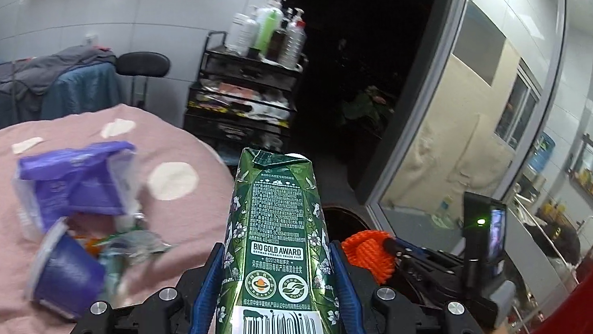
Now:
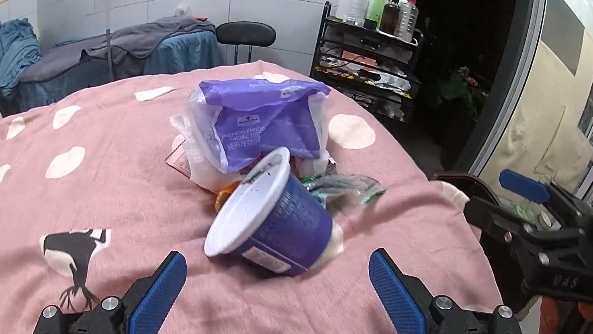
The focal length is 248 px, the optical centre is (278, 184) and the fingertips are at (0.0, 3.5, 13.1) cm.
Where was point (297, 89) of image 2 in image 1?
[88, 156]
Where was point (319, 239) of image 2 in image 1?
[87, 296]
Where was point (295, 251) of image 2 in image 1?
[70, 305]
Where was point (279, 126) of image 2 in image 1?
[87, 187]
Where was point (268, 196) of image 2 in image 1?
[40, 262]
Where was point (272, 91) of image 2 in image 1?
[67, 162]
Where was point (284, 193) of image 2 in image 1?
[49, 260]
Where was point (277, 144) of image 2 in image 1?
[86, 204]
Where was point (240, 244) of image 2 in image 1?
[33, 296]
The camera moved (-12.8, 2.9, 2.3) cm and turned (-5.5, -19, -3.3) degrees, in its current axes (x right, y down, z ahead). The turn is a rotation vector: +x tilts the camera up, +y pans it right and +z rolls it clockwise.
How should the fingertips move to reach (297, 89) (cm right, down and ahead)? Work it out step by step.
Same point in image 1: (88, 156)
Lens distortion: too large to triangulate
Depth ≈ 20.9 cm
Right of the camera ≈ 1.7 cm
Down from the camera ≈ -8.5 cm
From the fingertips = (right, down, depth) - fingertips = (1.7, -8.5, 20.9) - (0.0, 3.5, 13.1) = (1.7, -12.0, 7.8) cm
Is that point where the fingertips would close? no
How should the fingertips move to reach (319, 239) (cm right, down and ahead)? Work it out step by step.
Same point in image 1: (87, 296)
Lens distortion: too large to triangulate
Depth ≈ 16.1 cm
Right of the camera = (x - centre x) · depth / focal length = (319 - 278) · 16.1 / 248 = 2.7 cm
Down from the camera = (y - centre y) · depth / focal length = (239 - 184) · 16.1 / 248 = 3.6 cm
From the fingertips = (right, down, depth) - fingertips = (2.7, 3.6, 16.1) - (0.0, 3.5, 13.1) = (2.7, 0.1, 3.0) cm
Is that point where the fingertips would close? no
